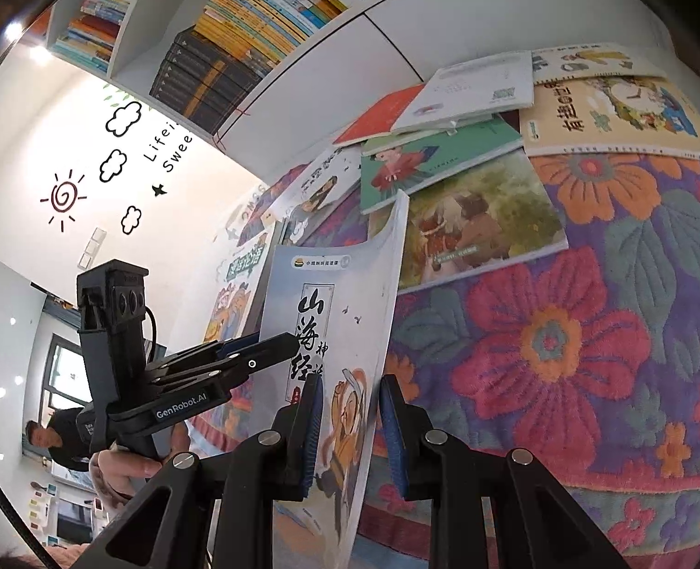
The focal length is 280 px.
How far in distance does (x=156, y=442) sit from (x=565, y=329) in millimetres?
277

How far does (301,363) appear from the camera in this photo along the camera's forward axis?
20.3cm

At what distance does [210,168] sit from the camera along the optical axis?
1.656 metres

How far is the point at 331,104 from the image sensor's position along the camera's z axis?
475mm

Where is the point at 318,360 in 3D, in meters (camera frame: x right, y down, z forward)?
(-0.022, 0.053, 0.192)

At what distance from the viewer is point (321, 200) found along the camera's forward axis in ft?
1.203

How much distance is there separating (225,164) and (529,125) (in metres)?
1.989

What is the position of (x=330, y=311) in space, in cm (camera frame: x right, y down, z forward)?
(-1.4, 1.9, 20.0)

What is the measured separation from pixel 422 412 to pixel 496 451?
0.076m

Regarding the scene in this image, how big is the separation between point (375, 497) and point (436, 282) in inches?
6.13

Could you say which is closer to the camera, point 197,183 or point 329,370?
point 329,370

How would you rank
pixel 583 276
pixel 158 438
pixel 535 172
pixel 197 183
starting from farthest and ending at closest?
pixel 197 183 > pixel 535 172 > pixel 158 438 > pixel 583 276

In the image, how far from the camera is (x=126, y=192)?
4.093 ft

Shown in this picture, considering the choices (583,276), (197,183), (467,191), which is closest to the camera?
(583,276)

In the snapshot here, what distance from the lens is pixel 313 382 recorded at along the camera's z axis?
11.0 centimetres

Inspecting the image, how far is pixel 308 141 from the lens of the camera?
57.4cm

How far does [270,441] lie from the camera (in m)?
0.071

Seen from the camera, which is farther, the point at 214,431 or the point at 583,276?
the point at 214,431

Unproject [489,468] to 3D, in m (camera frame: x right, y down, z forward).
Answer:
(0.040, 0.051, 0.061)

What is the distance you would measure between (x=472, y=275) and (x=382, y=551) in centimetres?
19.5

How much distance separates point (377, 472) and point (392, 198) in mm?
220

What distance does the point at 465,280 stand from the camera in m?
0.182

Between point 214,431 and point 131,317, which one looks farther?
point 214,431
